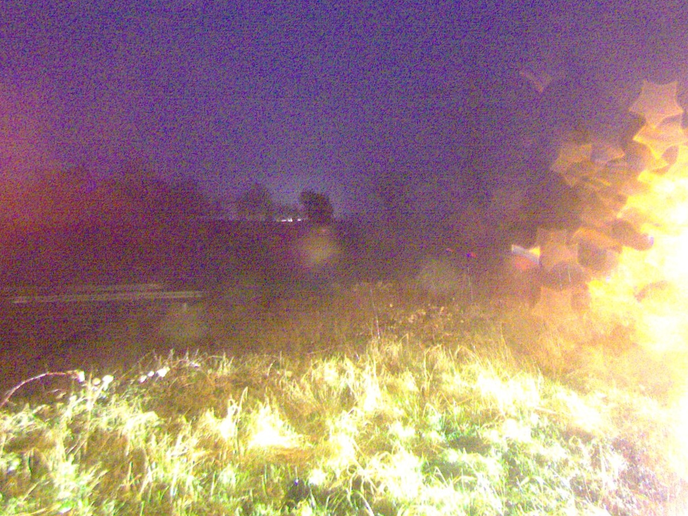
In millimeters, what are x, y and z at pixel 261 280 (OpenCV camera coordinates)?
(-6663, 1712, 46255)

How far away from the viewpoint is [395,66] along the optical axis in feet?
6.94

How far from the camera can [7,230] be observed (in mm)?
75310

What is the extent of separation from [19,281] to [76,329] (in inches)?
736

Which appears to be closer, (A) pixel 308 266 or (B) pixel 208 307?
(B) pixel 208 307

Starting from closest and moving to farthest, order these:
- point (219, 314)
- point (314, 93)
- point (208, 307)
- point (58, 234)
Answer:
point (314, 93), point (219, 314), point (208, 307), point (58, 234)

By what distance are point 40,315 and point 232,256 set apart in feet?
168

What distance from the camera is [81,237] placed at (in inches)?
3174

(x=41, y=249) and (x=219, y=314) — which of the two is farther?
(x=41, y=249)

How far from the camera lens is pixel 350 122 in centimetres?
249

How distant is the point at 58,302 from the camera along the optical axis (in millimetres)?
28242

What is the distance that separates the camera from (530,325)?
7.97m

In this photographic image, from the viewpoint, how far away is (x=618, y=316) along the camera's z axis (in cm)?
755

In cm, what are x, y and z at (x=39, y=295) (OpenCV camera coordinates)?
(-1494, 174, 2856)

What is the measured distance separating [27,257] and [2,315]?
52.0 m

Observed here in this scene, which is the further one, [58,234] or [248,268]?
[58,234]

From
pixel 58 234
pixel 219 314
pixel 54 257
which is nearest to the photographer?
pixel 219 314

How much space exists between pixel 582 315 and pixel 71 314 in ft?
83.6

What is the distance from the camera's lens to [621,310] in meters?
9.14

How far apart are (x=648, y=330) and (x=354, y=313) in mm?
6503

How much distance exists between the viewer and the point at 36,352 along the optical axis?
1008 inches

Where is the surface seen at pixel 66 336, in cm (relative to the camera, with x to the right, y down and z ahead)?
(-1409, 383, 2957)

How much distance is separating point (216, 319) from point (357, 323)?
10026 millimetres
